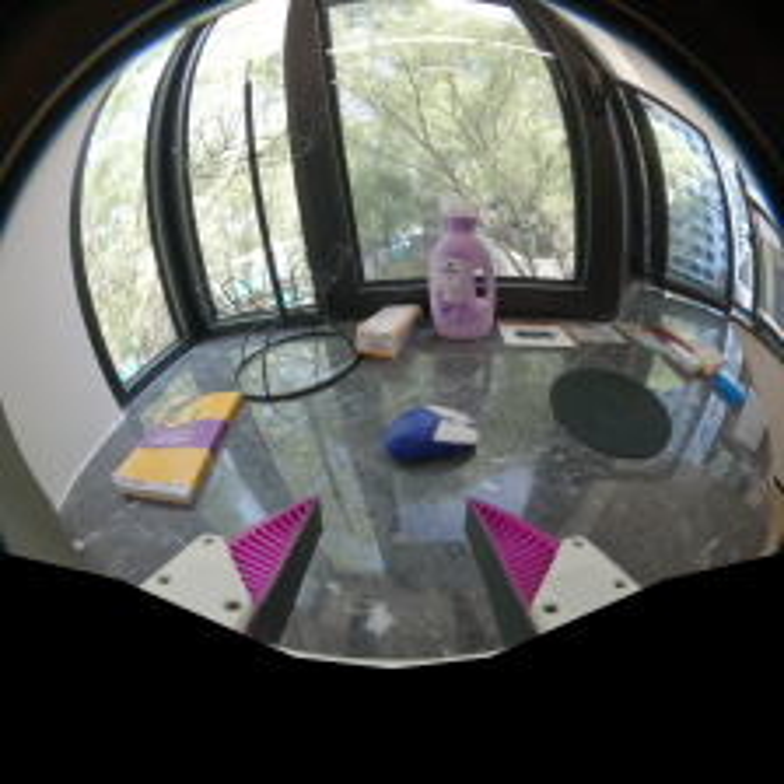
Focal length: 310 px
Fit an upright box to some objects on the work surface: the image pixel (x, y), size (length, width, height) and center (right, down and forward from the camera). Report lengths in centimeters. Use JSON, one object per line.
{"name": "blue and white mouse", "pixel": [425, 432], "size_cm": [9.9, 4.3, 4.3], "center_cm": [4.5, 5.1, 33.8]}

